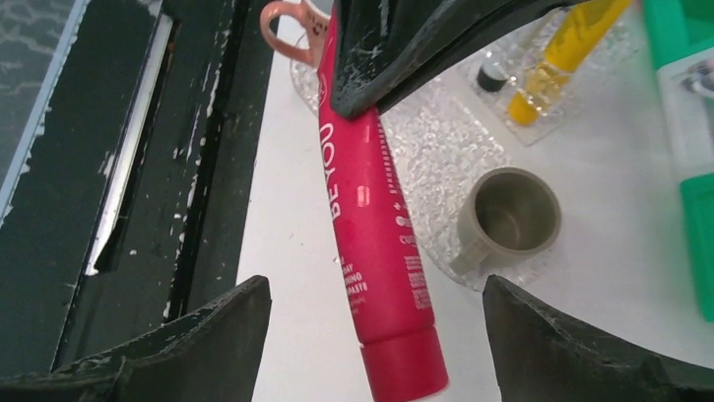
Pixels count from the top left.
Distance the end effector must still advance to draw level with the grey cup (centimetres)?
14.2 centimeters
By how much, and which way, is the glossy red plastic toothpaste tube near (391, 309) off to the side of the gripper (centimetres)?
0.5 centimeters right
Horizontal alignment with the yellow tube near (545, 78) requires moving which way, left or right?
right
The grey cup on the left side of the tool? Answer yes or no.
no
